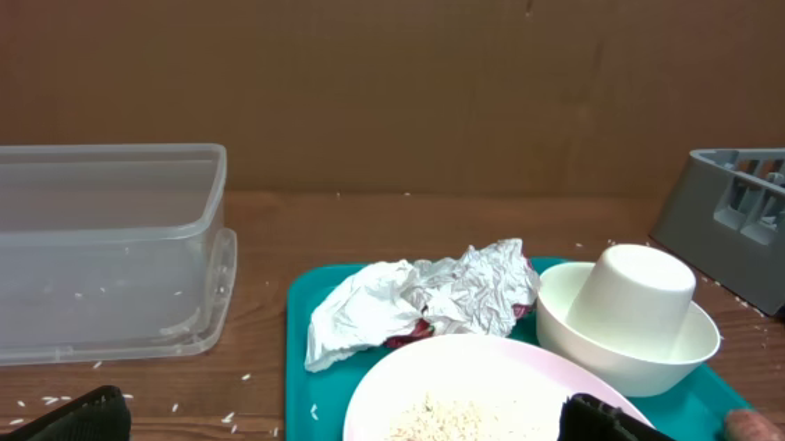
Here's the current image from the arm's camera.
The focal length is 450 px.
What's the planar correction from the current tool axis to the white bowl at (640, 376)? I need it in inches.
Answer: Right by 7.4 in and down by 5.0 in
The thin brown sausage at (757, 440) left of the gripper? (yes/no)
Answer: No
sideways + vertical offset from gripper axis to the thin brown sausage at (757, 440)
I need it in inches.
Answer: Right by 9.5 in and down by 5.6 in
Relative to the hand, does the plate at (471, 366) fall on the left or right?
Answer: Right
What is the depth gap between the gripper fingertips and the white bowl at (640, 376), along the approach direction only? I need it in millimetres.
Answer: Approx. 153 mm
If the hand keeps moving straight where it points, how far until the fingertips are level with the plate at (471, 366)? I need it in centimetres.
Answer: Approx. 17.9 cm
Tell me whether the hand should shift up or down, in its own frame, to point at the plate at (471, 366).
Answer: Down
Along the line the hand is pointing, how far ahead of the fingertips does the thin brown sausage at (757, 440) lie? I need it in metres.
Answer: Approx. 0.117 m
